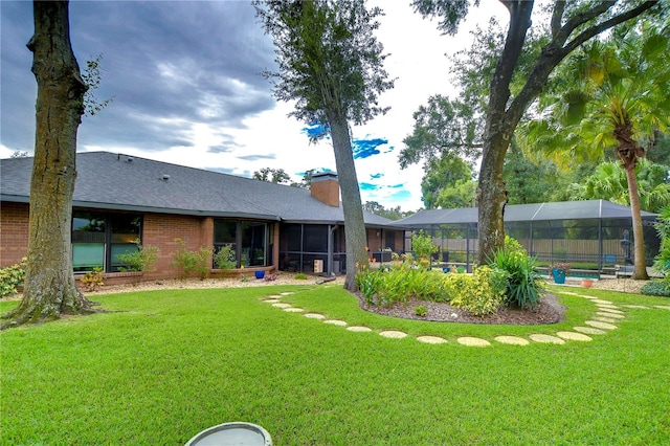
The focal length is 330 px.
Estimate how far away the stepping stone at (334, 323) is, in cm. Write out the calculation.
Edges: (323, 321), (346, 324)
Physical span ≈ 39.4 cm
Span in the image = sqrt((346 - 323)^2 + (324 - 321)^2) = 23 px
Distance = focal length * physical span / span in the image = 330 * 39.4 / 23 = 565.3 cm
